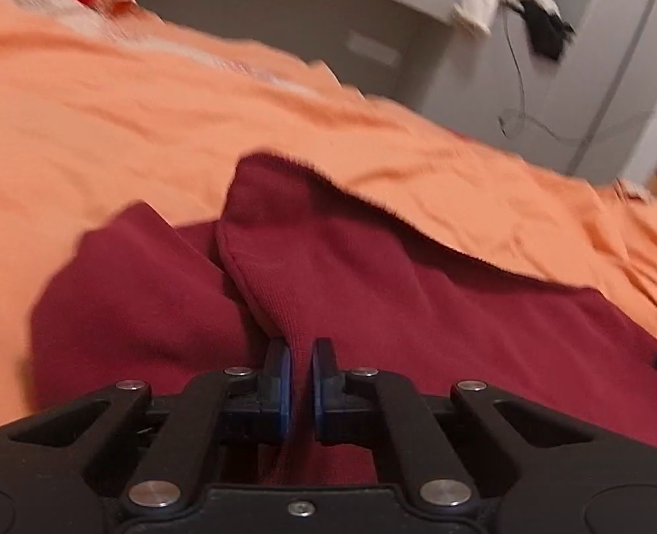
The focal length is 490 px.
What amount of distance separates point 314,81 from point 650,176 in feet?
3.978

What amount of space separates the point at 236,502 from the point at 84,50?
55.3 centimetres

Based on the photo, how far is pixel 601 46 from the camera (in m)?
1.657

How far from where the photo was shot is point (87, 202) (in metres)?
0.260

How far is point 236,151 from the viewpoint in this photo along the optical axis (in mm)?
450

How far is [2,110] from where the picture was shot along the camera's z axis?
0.314 meters

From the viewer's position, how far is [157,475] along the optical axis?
0.215ft

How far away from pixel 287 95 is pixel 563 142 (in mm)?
1673

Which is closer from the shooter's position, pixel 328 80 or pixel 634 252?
pixel 634 252

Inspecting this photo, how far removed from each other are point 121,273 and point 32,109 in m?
0.273

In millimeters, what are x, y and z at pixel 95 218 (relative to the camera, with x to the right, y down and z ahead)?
(-128, -26, 252)

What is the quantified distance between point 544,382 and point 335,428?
19.8 centimetres

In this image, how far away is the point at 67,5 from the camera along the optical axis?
2.477ft

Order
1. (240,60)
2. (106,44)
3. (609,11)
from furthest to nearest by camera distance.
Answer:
1. (609,11)
2. (240,60)
3. (106,44)

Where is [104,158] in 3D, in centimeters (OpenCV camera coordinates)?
(-16.1, -7.7, 32.6)

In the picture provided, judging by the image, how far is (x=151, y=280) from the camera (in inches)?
6.69

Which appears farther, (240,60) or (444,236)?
(240,60)

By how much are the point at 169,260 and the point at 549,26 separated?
6.291 feet

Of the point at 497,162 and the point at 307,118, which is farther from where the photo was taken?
the point at 497,162

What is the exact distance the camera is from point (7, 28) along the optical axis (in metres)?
0.404

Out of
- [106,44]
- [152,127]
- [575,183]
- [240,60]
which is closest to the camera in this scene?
[152,127]

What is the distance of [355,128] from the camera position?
64.0cm

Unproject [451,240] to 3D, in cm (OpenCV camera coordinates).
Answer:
(11.7, -2.4, 46.2)
